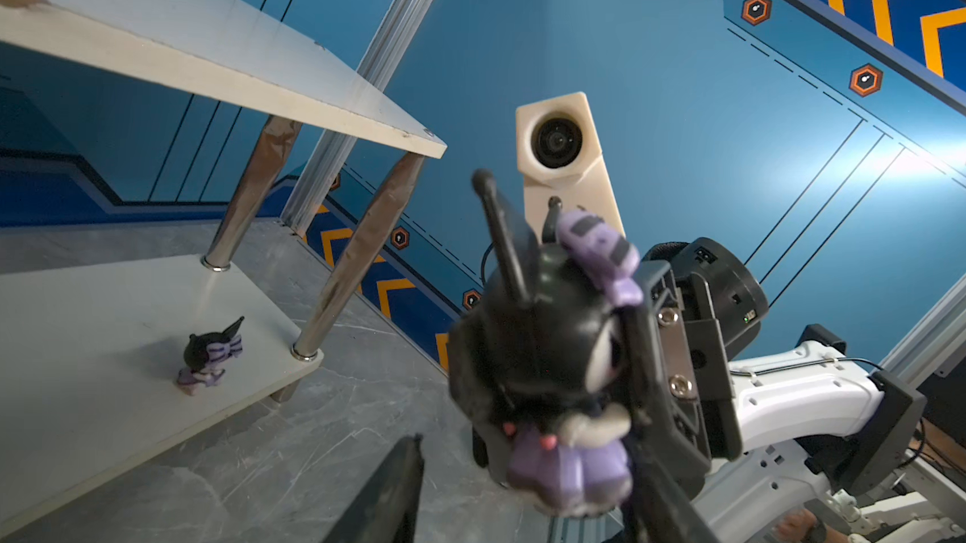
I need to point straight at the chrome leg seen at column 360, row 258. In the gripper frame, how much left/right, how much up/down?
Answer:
left by 16.9 cm, down by 11.7 cm
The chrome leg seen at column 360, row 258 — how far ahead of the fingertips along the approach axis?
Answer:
30.4 cm
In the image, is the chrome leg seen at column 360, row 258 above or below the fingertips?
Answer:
above
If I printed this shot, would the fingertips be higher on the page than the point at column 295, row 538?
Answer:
yes
